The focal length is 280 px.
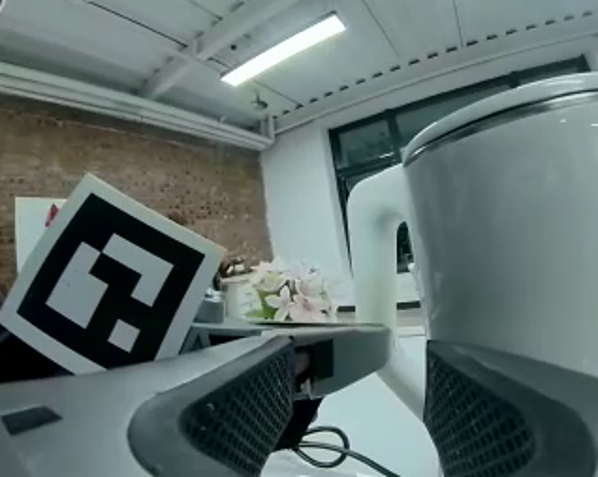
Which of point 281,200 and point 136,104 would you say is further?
point 281,200

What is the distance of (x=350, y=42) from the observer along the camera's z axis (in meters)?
2.383

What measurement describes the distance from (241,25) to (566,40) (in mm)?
3347

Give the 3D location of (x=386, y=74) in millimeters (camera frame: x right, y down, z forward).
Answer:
(1015, -2014, 3001)

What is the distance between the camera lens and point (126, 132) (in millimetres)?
2712

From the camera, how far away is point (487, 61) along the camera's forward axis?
2329mm

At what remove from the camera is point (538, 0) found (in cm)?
150.0

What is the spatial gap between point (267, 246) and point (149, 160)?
76.96 inches

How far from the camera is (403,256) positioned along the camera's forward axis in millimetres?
3428

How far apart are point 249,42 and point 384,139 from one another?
2.094 metres

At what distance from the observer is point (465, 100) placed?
283.7 centimetres

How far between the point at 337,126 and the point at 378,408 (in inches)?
157.89

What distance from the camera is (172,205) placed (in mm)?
3082

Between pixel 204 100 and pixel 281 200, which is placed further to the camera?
pixel 281 200

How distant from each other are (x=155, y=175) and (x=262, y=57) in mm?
1718

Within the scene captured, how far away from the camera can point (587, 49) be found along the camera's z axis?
67.48 inches

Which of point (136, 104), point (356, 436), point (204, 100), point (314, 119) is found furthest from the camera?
point (314, 119)

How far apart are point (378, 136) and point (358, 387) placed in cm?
367.3

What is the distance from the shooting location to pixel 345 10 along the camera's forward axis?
6.343 feet

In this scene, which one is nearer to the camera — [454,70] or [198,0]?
[198,0]

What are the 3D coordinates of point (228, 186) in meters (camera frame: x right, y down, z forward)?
(-0.943, -0.667, 3.756)

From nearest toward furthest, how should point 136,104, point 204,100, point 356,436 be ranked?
point 356,436 < point 136,104 < point 204,100

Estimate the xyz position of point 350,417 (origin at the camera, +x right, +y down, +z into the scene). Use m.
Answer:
(0.054, 0.217, 0.315)
